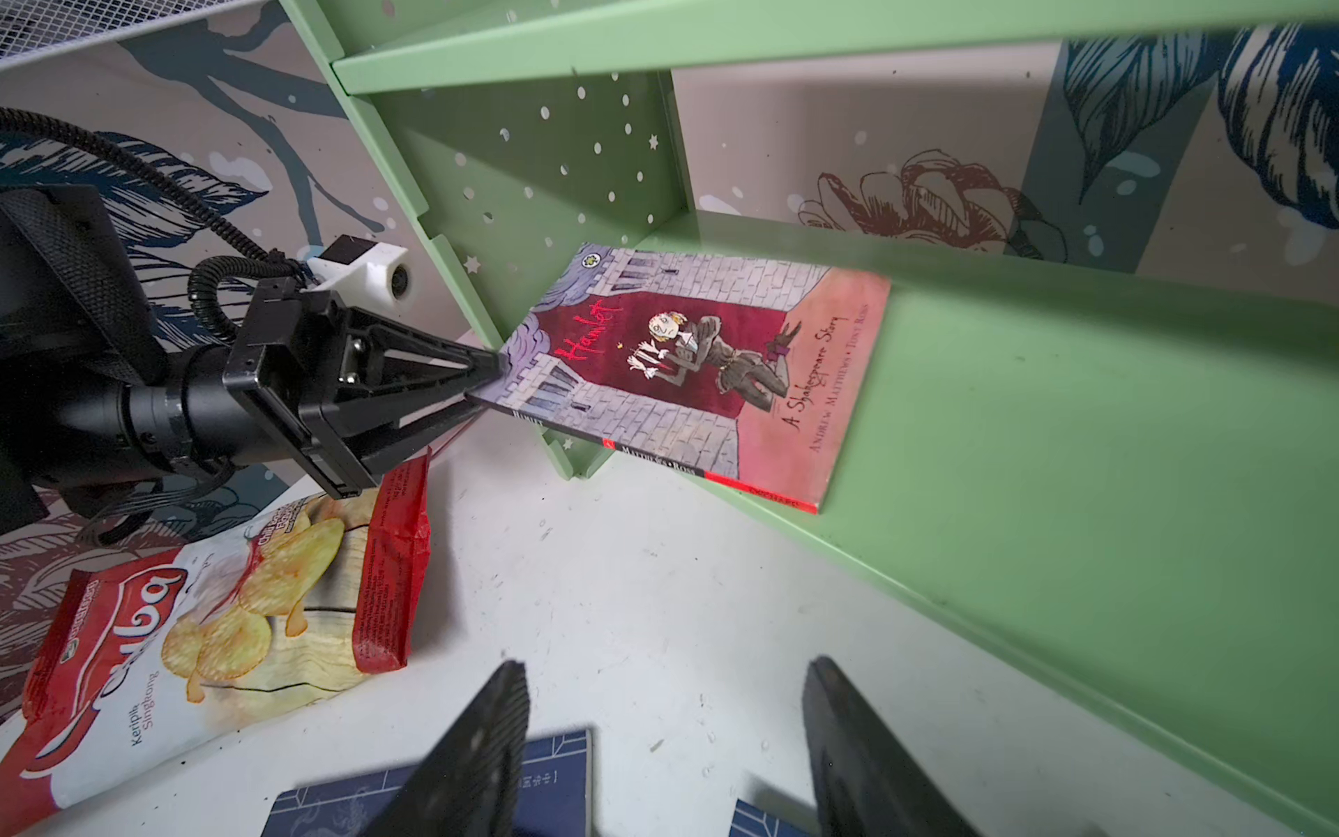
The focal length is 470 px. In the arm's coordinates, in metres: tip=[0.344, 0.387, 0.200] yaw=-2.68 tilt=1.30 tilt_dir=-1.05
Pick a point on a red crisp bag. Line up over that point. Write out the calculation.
Red crisp bag: at (217, 623)
Spot straight below the gripper: (715, 766)
Gap right in the image ≈ -0.323 m
Gap up in the image ≈ 0.099 m
Image right, in the arm's axes = (cos(yaw), sin(yaw)) = (cos(-2.68), sin(-2.68)) = (-0.895, -0.445)
Image up, in the arm's axes = (-sin(yaw), cos(yaw)) = (0.445, -0.895)
Move = gap right × image right + gap up × image up = -0.323 × (-0.895, -0.445) + 0.099 × (0.445, -0.895) = (0.333, 0.055) m
New position = tip + move = (0.344, 0.387) + (0.333, 0.055) = (0.677, 0.442) m
Distance to move = √(0.333² + 0.055²) = 0.338 m
Lined up to begin with (within 0.02 m)? 0.338 ≥ 0.02, so no
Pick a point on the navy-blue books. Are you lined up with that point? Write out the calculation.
Navy-blue books: at (558, 776)
Spot straight below the gripper: (715, 766)
Gap right in the image ≈ -0.098 m
Gap up in the image ≈ 0.025 m (measured parallel to the ground, though from here the point appears below the landing spot)
Image right, in the arm's axes = (cos(yaw), sin(yaw)) = (cos(-2.68), sin(-2.68)) = (-0.895, -0.445)
Image up, in the arm's axes = (-sin(yaw), cos(yaw)) = (0.445, -0.895)
Move = gap right × image right + gap up × image up = -0.098 × (-0.895, -0.445) + 0.025 × (0.445, -0.895) = (0.099, 0.021) m
New position = tip + move = (0.344, 0.387) + (0.099, 0.021) = (0.443, 0.408) m
Distance to move = √(0.099² + 0.021²) = 0.101 m
Lined up (within 0.02 m)? 0.101 ≥ 0.02, so no
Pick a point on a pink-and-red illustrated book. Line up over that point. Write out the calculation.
Pink-and-red illustrated book: at (696, 370)
Spot straight below the gripper: (715, 766)
Gap right in the image ≈ 0.004 m
Gap up in the image ≈ 0.150 m
Image right, in the arm's axes = (cos(yaw), sin(yaw)) = (cos(-2.68), sin(-2.68)) = (-0.895, -0.445)
Image up, in the arm's axes = (-sin(yaw), cos(yaw)) = (0.445, -0.895)
Move = gap right × image right + gap up × image up = 0.004 × (-0.895, -0.445) + 0.150 × (0.445, -0.895) = (0.063, -0.136) m
New position = tip + move = (0.344, 0.387) + (0.063, -0.136) = (0.407, 0.251) m
Distance to move = √(0.063² + (-0.136)²) = 0.150 m
Lined up to begin with (within 0.02 m)? 0.150 ≥ 0.02, so no
